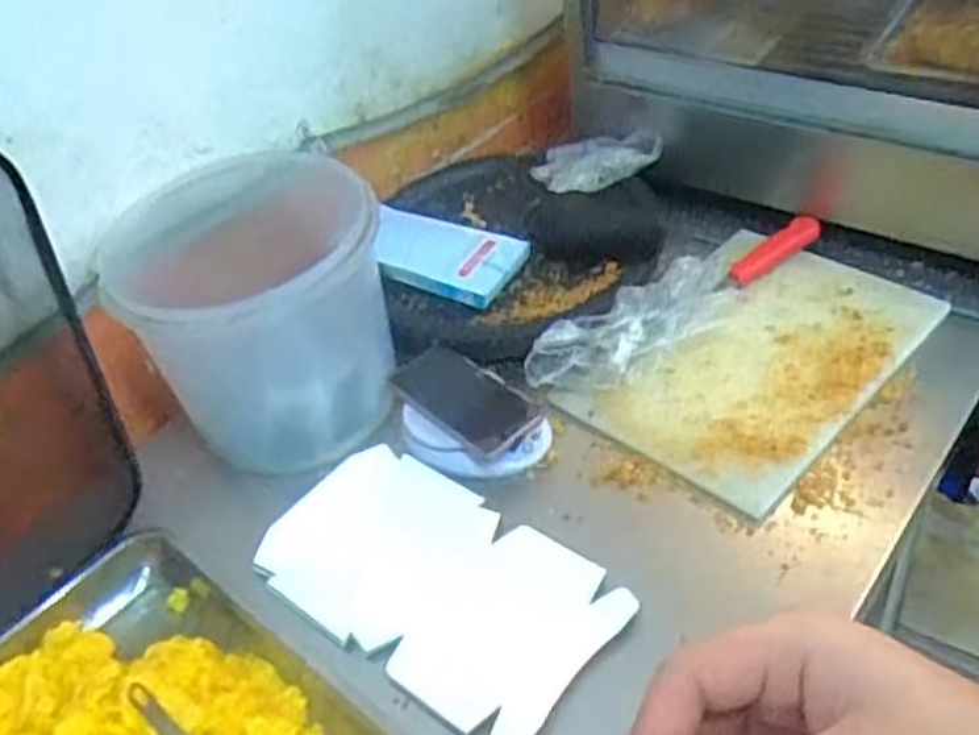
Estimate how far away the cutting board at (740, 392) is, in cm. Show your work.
Edge pixels: (535, 349), (948, 304)
Physical size ~ 41.8 cm
Size in pixels = sqrt((948 - 535)**2 + (349 - 304)**2) = 415 px
Focal length ~ 950 px
Distance from the camera = focal length * physical size / size in pixels = 950 * 41.8 / 415 = 95.7 cm
